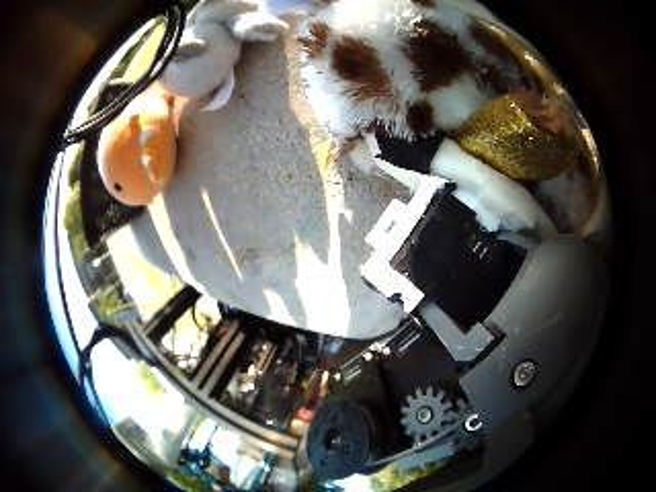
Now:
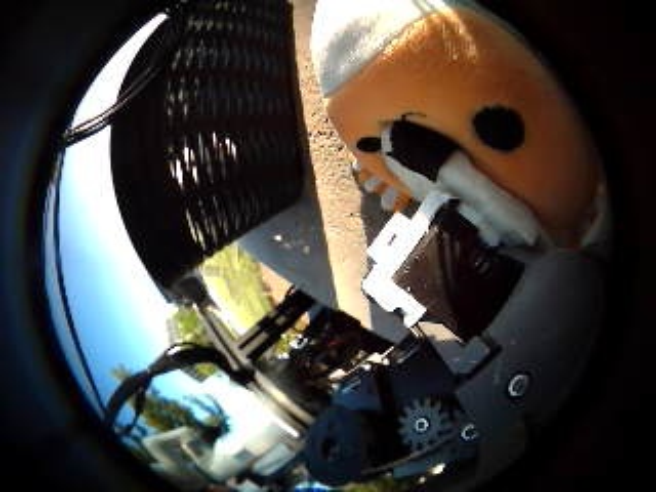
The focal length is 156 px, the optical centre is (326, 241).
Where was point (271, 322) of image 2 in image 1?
[161, 312]
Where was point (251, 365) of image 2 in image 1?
[155, 349]
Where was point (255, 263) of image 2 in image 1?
hidden
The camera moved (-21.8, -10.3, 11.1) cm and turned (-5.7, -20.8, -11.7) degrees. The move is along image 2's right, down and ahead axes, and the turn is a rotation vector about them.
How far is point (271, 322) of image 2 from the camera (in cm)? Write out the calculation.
In image 1: (161, 312)
Lens distortion: too large to triangulate
Depth: about 30.1 cm
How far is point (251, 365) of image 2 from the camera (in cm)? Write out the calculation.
In image 1: (155, 349)
Lens distortion: too large to triangulate
Depth: about 25.3 cm
